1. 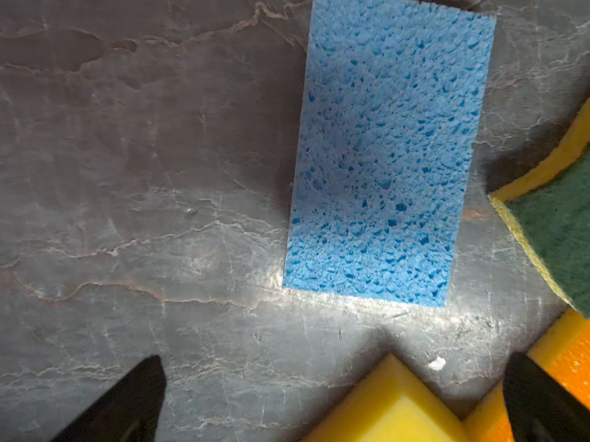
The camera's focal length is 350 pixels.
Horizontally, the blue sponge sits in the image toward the right.
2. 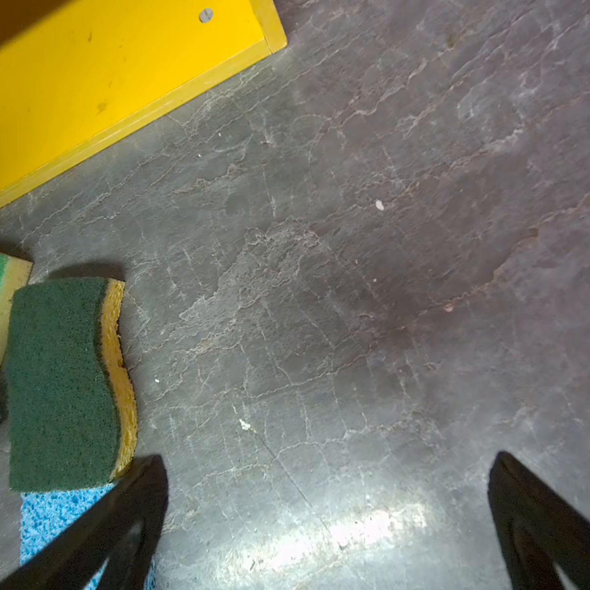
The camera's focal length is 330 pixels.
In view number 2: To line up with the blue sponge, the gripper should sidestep left.
